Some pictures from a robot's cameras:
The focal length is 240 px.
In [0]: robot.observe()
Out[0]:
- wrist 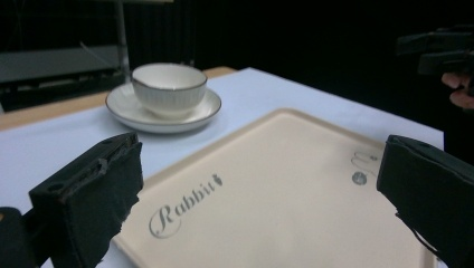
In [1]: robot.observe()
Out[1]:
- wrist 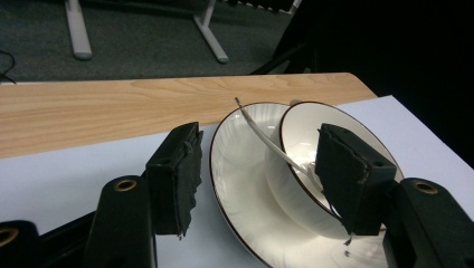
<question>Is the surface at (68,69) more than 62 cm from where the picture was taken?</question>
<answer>yes</answer>
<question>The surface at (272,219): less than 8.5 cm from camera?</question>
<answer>no</answer>
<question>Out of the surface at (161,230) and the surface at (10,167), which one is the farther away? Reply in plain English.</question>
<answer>The surface at (10,167), it's more distant.</answer>
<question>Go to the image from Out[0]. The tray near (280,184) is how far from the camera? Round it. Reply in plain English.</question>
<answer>Looks like 30 cm.</answer>
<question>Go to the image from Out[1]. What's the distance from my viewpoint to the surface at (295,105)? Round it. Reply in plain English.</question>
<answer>20 cm or so.</answer>
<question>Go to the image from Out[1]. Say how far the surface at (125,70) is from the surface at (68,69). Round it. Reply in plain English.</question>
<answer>Best guess: 24 cm.</answer>
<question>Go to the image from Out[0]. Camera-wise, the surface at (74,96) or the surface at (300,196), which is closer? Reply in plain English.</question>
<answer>That's the surface at (300,196).</answer>
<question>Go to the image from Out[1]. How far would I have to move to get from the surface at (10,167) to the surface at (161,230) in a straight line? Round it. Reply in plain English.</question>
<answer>It's about 15 cm.</answer>
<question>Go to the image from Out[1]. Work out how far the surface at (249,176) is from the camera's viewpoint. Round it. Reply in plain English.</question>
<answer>Its depth is about 22 cm.</answer>
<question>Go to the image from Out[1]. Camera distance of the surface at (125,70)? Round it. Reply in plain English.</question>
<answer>Somewhere near 119 cm.</answer>
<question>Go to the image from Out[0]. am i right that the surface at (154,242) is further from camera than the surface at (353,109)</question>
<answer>no</answer>
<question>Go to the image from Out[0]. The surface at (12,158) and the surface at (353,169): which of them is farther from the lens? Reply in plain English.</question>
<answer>The surface at (353,169) is the more distant one.</answer>
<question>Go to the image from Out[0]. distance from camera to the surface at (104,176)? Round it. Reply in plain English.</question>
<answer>7 cm or so.</answer>
